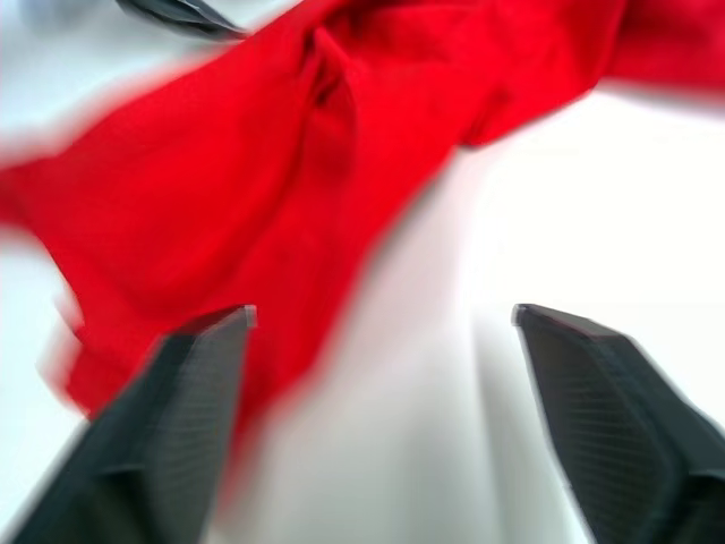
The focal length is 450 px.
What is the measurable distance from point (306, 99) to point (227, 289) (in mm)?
86

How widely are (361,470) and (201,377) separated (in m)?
0.06

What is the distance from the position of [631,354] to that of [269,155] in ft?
0.46

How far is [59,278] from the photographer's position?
169mm

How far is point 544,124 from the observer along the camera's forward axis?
0.17 m

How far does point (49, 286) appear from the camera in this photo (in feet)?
0.55

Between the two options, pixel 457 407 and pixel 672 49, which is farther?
pixel 672 49

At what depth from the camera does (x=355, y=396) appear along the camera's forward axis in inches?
4.88

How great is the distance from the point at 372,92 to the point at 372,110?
11 millimetres

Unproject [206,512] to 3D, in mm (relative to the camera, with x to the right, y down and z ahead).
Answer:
(-26, 41, 73)

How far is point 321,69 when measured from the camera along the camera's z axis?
185mm

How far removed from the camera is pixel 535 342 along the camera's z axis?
97mm

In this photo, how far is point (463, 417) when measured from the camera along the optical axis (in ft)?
0.38

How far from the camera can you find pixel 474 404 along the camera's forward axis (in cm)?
11.8

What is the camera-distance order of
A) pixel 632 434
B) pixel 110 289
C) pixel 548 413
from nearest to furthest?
pixel 632 434 → pixel 548 413 → pixel 110 289

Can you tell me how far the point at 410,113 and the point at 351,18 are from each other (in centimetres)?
7.1

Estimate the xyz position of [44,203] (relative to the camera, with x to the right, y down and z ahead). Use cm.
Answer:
(-12.6, -2.6, 17.4)

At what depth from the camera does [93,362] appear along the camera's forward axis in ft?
0.46

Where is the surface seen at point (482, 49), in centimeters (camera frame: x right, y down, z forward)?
(4.8, -8.9, 17.9)

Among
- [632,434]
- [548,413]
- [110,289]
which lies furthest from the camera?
[110,289]

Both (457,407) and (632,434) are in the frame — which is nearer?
(632,434)

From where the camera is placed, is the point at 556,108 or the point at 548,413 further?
the point at 556,108
